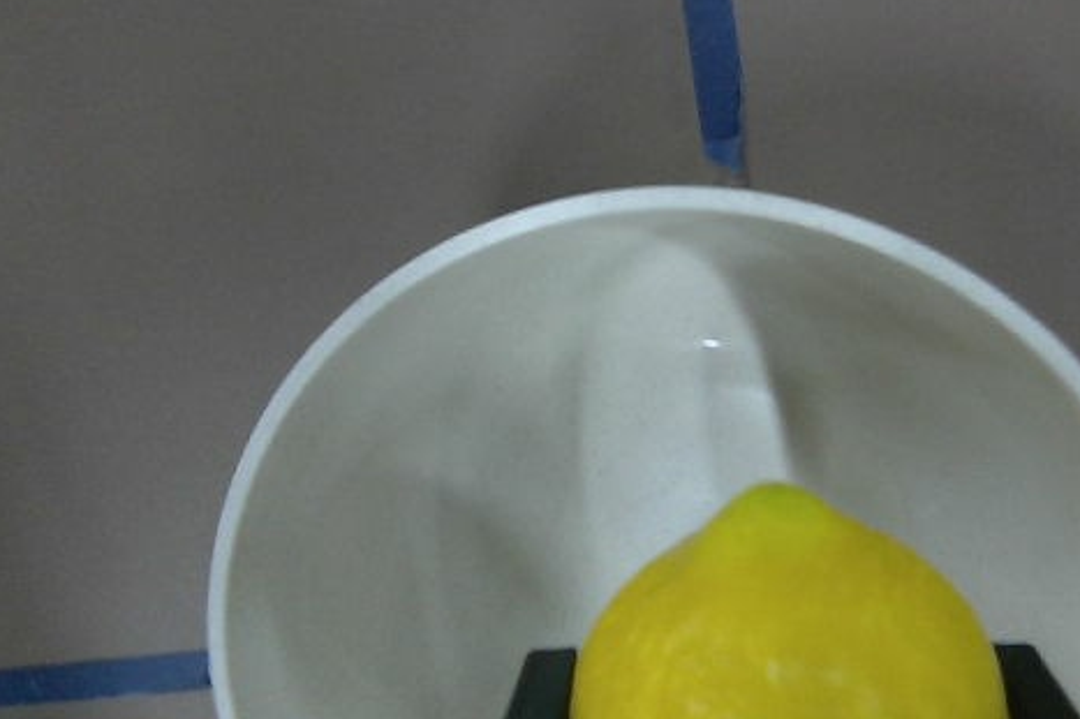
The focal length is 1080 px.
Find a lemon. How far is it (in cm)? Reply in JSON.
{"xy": [789, 701], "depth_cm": 12.3}
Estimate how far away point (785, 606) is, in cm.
13.0
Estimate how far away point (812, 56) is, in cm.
21.6
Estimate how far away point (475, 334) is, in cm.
20.1
